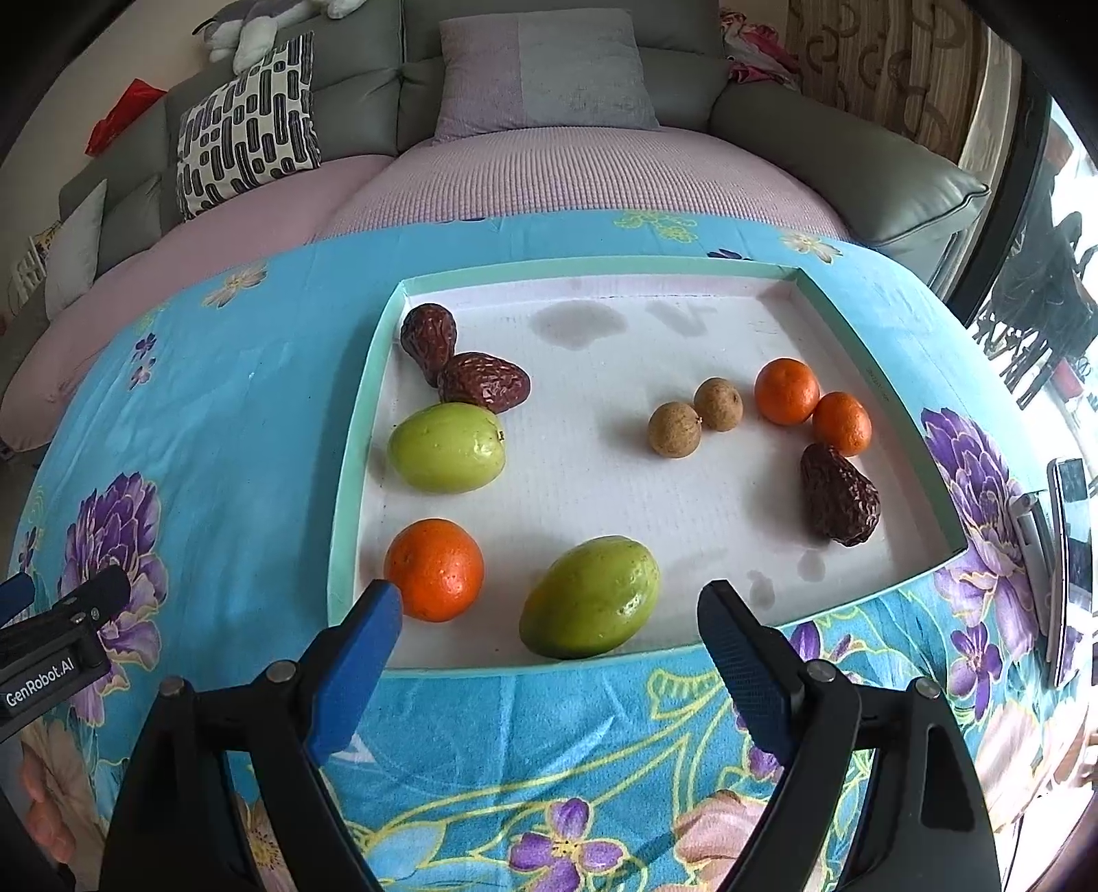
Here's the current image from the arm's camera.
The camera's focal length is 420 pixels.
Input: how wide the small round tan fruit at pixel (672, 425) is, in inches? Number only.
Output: 0.9
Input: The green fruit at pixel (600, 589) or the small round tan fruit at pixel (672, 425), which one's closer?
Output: green fruit
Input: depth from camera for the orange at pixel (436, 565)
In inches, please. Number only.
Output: 5.4
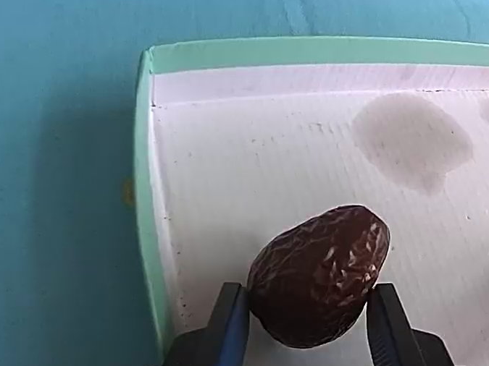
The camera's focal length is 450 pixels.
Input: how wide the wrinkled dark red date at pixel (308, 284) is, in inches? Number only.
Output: 1.2
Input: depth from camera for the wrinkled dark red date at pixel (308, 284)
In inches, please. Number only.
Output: 4.4
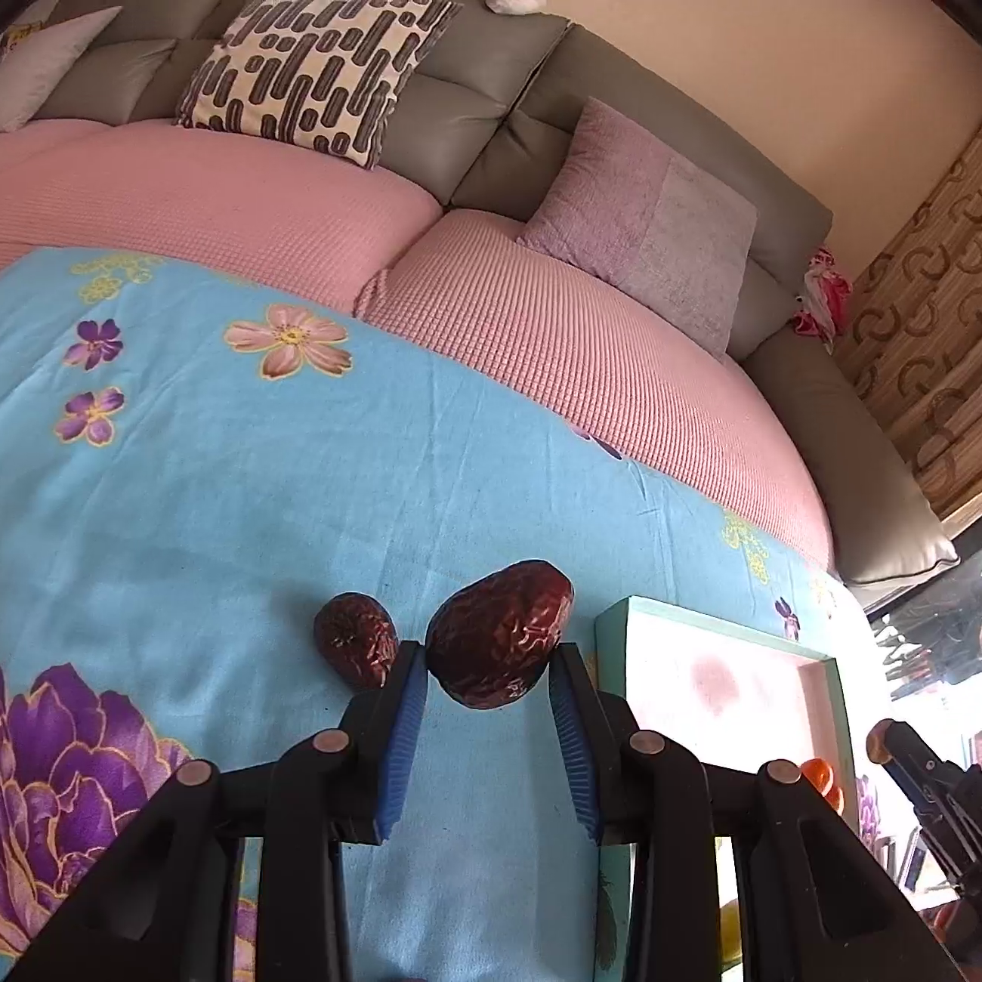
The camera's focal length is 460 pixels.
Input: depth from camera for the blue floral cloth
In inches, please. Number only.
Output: 6.9
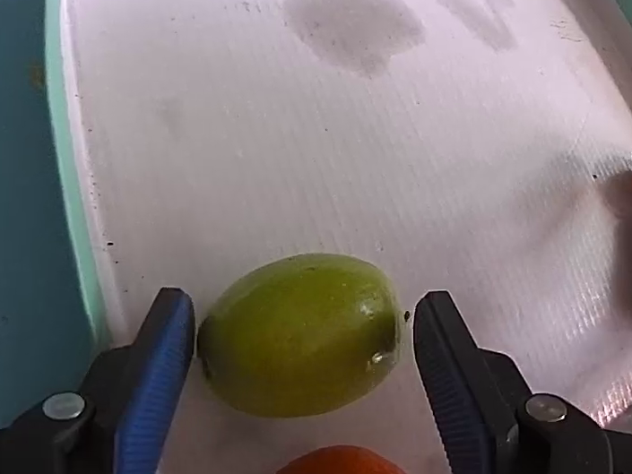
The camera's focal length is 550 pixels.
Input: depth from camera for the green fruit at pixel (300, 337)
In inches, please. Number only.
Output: 4.3
